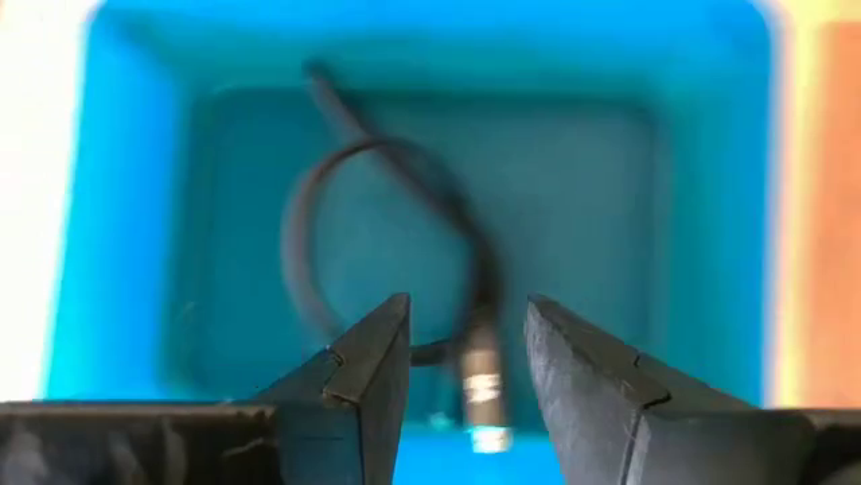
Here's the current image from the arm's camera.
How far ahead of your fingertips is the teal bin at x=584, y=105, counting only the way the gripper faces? Around 125 mm.
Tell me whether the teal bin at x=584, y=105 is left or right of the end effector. Right.
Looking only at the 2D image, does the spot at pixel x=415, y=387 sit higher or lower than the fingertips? Lower.
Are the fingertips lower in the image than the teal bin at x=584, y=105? Yes.
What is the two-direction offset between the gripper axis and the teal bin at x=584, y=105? Right: 62 mm, then up: 48 mm.
